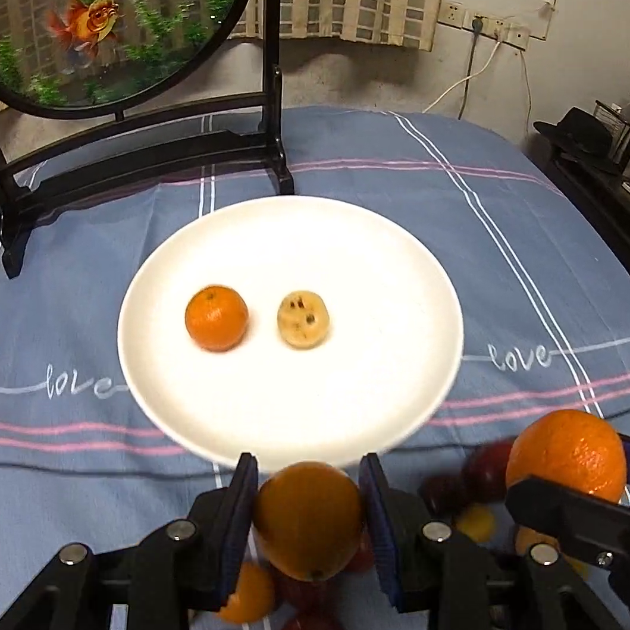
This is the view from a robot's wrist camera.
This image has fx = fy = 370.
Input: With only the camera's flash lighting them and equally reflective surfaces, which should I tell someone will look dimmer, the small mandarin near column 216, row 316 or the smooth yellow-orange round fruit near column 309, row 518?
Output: the small mandarin
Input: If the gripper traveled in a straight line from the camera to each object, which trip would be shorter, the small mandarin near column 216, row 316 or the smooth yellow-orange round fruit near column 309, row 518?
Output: the smooth yellow-orange round fruit
